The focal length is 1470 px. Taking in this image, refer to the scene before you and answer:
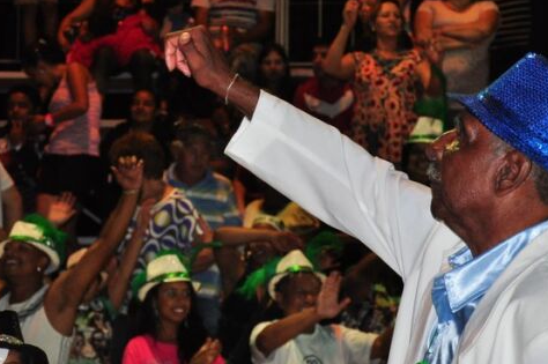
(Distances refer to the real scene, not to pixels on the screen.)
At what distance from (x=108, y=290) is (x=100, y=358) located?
1.89 feet

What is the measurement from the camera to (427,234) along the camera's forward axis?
12.5 feet

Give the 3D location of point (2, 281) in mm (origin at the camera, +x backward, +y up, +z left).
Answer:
(-7912, -535, 1460)

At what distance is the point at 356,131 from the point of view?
990 cm

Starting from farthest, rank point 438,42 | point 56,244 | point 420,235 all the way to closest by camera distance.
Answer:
point 438,42 > point 56,244 > point 420,235

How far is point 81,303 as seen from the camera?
7754 millimetres

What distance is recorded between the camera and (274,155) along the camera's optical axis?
3.87 meters

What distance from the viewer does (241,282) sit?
859 centimetres

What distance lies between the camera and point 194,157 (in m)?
9.07

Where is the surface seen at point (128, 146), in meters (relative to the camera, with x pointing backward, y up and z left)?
(-8.36, 0.20, 0.82)

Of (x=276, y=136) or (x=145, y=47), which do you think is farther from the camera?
(x=145, y=47)

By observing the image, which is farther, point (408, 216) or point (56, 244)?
point (56, 244)

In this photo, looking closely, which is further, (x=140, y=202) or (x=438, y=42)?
(x=438, y=42)

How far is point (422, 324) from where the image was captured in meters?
3.48

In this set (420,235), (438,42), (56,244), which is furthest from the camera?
(438,42)

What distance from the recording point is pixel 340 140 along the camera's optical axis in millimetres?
3890

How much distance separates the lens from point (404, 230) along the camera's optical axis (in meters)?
3.86

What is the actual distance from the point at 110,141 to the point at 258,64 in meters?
1.19

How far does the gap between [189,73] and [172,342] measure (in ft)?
12.3

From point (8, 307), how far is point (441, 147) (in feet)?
13.9

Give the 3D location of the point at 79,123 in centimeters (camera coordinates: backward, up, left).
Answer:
(-1050, 42, 139)

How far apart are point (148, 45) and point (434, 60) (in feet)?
7.82

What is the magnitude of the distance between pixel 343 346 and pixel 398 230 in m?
3.90
